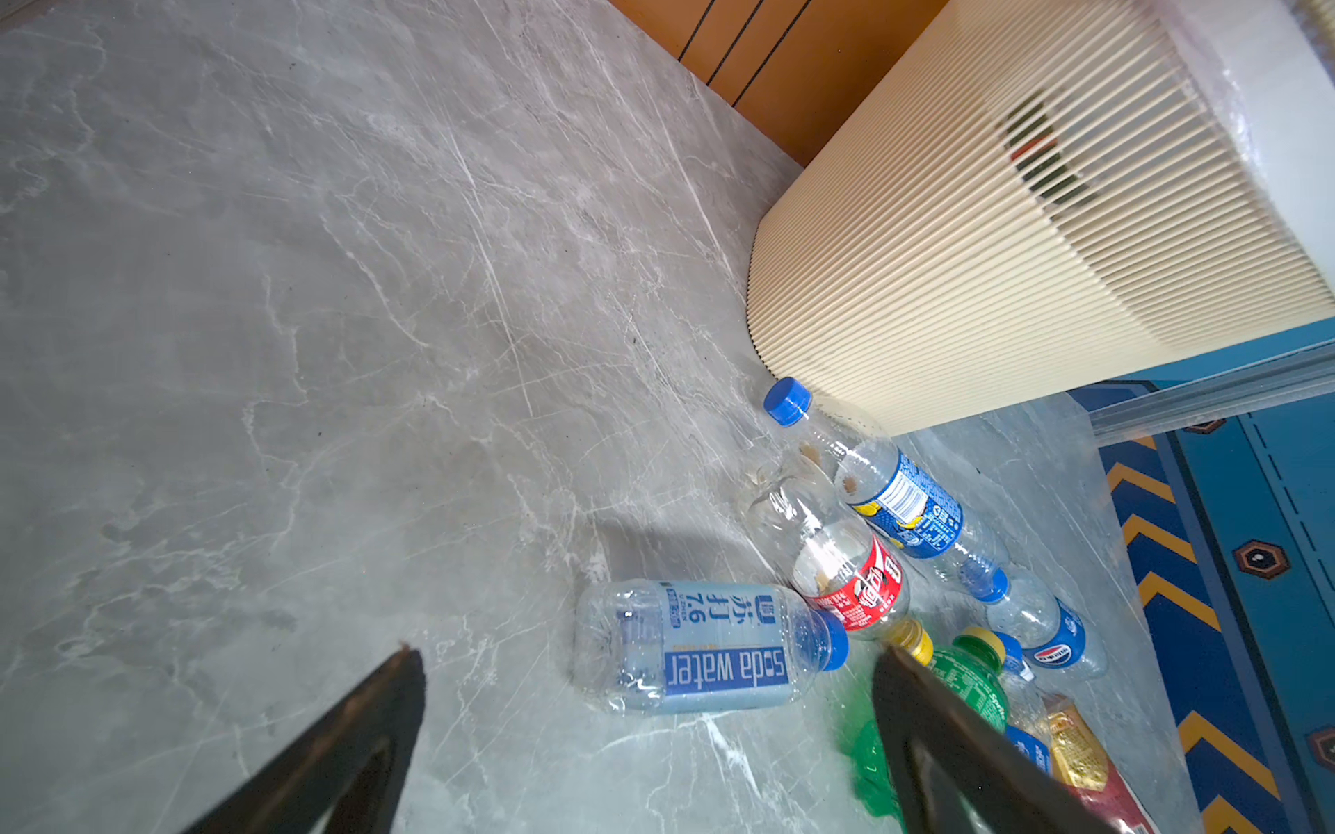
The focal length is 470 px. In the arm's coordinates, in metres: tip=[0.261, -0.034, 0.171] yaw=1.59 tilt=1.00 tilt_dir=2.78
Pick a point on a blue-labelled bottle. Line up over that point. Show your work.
Blue-labelled bottle: pixel (678, 647)
Going straight down, the gripper lands at: (473, 657)
Gap right in the picture ~ 0.077 m
Gap up in the picture ~ 0.004 m
Picture right, in the arm's axes = (cos(yaw), sin(yaw)) = (cos(1.59), sin(1.59)) = (-0.019, 1.000)
Picture up, in the arm's axes = (-sin(yaw), cos(yaw)) = (-1.000, -0.019)
Move = gap right * picture right + gap up * picture up = 0.077 * (-0.019, 1.000) + 0.004 * (-1.000, -0.019) = (-0.005, 0.077) m
Target = tip + move = (0.261, -0.034) + (-0.005, 0.077) = (0.256, 0.043) m
Distance to move = sqrt((-0.005)**2 + 0.077**2) = 0.077 m
Lined up already (within 0.02 m)? 0.077 >= 0.02, so no
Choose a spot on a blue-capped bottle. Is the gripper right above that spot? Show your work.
Blue-capped bottle: pixel (1026, 612)
Going straight down, the gripper lands at: (473, 657)
Gap right in the picture ~ 0.424 m
Gap up in the picture ~ 0.022 m
Picture right, in the arm's axes = (cos(yaw), sin(yaw)) = (cos(1.59), sin(1.59)) = (-0.019, 1.000)
Picture up, in the arm's axes = (-sin(yaw), cos(yaw)) = (-1.000, -0.019)
Move = gap right * picture right + gap up * picture up = 0.424 * (-0.019, 1.000) + 0.022 * (-1.000, -0.019) = (-0.030, 0.424) m
Target = tip + move = (0.261, -0.034) + (-0.030, 0.424) = (0.231, 0.390) m
Distance to move = sqrt((-0.030)**2 + 0.424**2) = 0.425 m
Lined up (within 0.02 m)? 0.425 >= 0.02, so no
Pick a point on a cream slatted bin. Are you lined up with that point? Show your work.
Cream slatted bin: pixel (1026, 235)
Going straight down, the gripper lands at: (473, 657)
Gap right in the picture ~ 0.203 m
Gap up in the picture ~ 0.177 m
Picture right, in the arm's axes = (cos(yaw), sin(yaw)) = (cos(1.59), sin(1.59)) = (-0.019, 1.000)
Picture up, in the arm's axes = (-sin(yaw), cos(yaw)) = (-1.000, -0.019)
Move = gap right * picture right + gap up * picture up = 0.203 * (-0.019, 1.000) + 0.177 * (-1.000, -0.019) = (-0.181, 0.200) m
Target = tip + move = (0.261, -0.034) + (-0.181, 0.200) = (0.080, 0.166) m
Distance to move = sqrt((-0.181)**2 + 0.200**2) = 0.270 m
Lined up (within 0.02 m)? 0.270 >= 0.02, so no
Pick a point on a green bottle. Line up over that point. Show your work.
Green bottle: pixel (966, 664)
Going straight down, the gripper lands at: (473, 657)
Gap right in the picture ~ 0.312 m
Gap up in the picture ~ -0.011 m
Picture right, in the arm's axes = (cos(yaw), sin(yaw)) = (cos(1.59), sin(1.59)) = (-0.019, 1.000)
Picture up, in the arm's axes = (-sin(yaw), cos(yaw)) = (-1.000, -0.019)
Move = gap right * picture right + gap up * picture up = 0.312 * (-0.019, 1.000) + (-0.011) * (-1.000, -0.019) = (0.005, 0.312) m
Target = tip + move = (0.261, -0.034) + (0.005, 0.312) = (0.266, 0.278) m
Distance to move = sqrt(0.005**2 + 0.312**2) = 0.312 m
Lined up already (within 0.02 m)? 0.312 >= 0.02, so no
